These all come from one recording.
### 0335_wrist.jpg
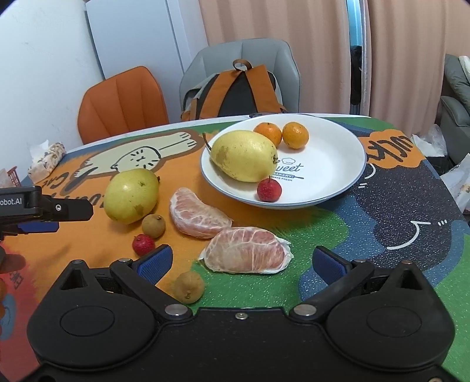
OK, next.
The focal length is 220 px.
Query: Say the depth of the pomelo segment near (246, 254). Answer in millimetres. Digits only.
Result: 183
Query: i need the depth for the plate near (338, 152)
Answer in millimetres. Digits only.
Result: 272
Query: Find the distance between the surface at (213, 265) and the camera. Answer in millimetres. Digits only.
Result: 191
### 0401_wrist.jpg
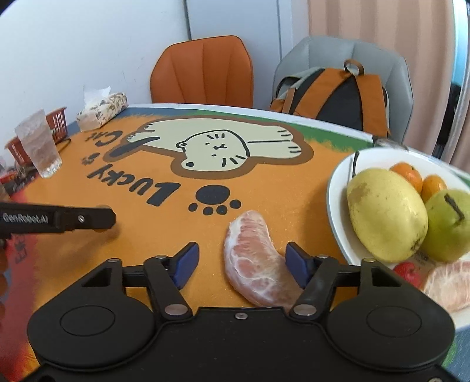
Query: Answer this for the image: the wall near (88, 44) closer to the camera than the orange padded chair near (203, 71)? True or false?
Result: true
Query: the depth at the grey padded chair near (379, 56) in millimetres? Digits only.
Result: 480
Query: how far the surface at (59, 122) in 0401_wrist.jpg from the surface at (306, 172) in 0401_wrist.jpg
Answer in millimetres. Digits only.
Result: 650
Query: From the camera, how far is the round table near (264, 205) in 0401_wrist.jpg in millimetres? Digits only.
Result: 215
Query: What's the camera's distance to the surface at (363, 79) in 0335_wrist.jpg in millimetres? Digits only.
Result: 1215
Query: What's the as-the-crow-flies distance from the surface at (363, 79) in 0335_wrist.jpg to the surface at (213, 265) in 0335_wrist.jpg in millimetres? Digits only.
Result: 1610
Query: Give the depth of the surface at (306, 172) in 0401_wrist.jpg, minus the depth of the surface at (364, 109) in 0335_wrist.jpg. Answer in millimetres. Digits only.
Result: -1084
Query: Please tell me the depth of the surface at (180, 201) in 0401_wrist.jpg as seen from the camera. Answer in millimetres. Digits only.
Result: 231
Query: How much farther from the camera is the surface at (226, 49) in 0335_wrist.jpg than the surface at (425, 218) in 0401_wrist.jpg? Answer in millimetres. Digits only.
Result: 621
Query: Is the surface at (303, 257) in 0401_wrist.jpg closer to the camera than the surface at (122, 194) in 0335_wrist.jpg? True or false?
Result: true
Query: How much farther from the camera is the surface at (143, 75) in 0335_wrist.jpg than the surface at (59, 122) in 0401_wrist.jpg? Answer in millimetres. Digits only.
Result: 438
